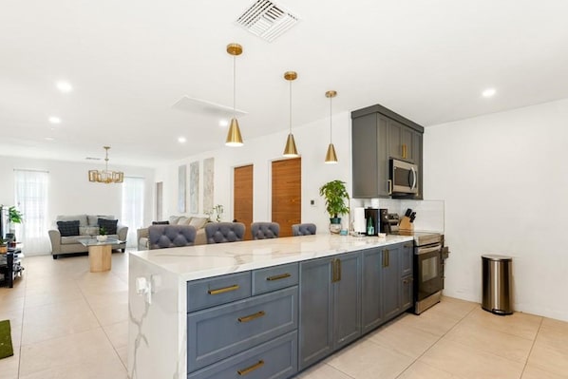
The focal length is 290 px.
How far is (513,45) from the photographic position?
7.85 ft

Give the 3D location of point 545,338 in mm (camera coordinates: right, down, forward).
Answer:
(2664, 1521, 2987)

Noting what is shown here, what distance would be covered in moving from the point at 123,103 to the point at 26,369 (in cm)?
293

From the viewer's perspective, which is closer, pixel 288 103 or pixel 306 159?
pixel 288 103

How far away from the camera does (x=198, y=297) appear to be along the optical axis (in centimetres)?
158

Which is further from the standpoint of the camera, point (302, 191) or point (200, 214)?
point (200, 214)

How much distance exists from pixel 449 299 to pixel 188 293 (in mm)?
4070

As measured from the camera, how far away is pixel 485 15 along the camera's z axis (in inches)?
80.1

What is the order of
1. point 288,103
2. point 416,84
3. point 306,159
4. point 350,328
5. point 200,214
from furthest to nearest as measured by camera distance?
point 200,214, point 306,159, point 288,103, point 416,84, point 350,328

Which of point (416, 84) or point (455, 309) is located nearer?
point (416, 84)

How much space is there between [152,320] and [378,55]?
2689mm

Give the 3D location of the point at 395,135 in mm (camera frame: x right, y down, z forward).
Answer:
(1557, -756, 4111)

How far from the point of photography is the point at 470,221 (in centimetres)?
424

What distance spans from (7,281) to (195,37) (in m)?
5.36

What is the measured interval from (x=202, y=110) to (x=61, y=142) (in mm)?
3979

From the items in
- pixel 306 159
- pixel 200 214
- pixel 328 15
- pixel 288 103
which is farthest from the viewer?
pixel 200 214

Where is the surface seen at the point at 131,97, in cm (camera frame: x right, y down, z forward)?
(-185, -111, 351)

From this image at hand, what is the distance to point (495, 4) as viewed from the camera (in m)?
1.92

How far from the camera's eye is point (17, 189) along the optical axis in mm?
7579

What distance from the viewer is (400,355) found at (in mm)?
2566

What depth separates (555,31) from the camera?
7.25ft

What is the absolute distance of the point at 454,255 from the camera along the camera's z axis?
4.37 m

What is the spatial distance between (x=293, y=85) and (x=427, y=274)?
2870 mm
